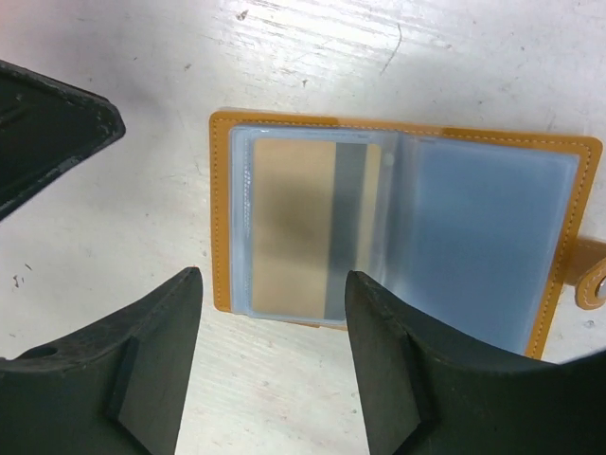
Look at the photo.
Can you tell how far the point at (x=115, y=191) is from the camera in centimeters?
21.3

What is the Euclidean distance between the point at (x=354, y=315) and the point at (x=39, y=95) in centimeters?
12.4

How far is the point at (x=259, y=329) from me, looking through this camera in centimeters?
22.4

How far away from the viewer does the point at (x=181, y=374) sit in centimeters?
11.7

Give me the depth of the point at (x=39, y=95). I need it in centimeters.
12.8

